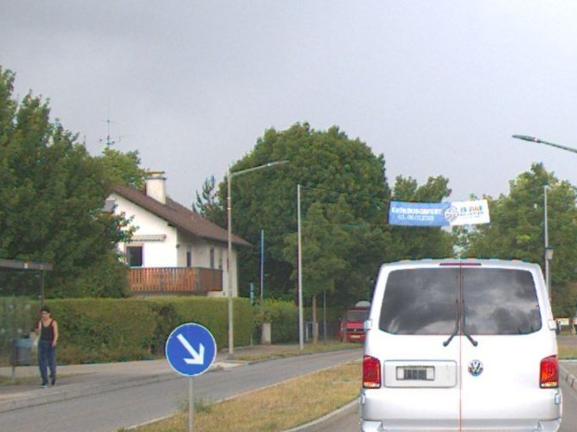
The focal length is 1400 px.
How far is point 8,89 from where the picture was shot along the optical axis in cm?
3468

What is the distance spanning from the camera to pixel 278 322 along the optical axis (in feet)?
246

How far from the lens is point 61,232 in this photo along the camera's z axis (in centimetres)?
3347

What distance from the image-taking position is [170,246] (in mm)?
77020

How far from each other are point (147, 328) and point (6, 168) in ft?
55.3

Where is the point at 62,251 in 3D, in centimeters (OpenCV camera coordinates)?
(-517, 82, 3362)

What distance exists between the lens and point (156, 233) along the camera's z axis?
77240mm

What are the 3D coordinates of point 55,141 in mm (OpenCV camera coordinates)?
(-5642, -1730, 35891)

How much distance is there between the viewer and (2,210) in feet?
107

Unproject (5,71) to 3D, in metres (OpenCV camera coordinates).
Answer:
(-6.74, -3.30, 35.52)

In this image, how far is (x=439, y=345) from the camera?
12.0 meters

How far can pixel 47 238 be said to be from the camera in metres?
33.4

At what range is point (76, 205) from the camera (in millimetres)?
33189

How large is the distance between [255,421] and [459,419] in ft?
23.2
